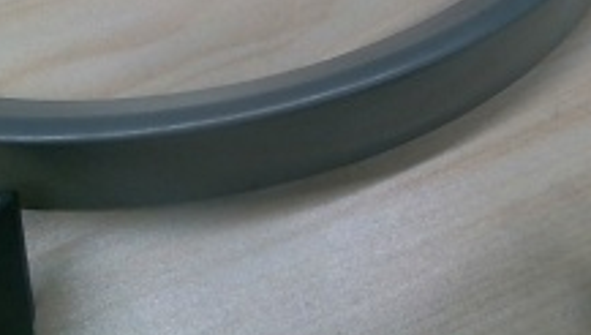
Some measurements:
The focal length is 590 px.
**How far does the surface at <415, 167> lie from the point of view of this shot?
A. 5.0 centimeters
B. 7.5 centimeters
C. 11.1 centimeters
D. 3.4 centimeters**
C

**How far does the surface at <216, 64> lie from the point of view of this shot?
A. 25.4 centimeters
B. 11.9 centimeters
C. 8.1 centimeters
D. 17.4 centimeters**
B

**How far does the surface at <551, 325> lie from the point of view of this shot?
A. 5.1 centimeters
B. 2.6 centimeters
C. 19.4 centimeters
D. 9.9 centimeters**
D

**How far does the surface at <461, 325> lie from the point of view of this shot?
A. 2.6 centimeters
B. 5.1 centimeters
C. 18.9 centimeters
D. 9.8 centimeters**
D

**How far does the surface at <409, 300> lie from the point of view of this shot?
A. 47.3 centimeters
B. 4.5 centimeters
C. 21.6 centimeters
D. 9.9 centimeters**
D

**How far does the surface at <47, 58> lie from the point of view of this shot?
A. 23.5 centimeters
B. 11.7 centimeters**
B

